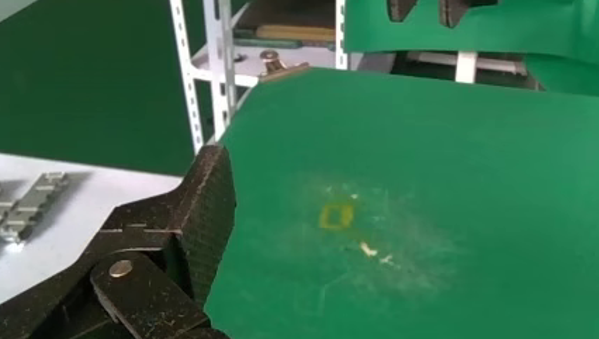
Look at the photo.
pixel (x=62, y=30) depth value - 2515 millimetres
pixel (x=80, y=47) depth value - 2405 millimetres
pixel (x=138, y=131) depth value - 1979 millimetres
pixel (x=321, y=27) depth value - 1710 millimetres
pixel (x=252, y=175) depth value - 628 millimetres
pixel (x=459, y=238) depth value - 552 millimetres
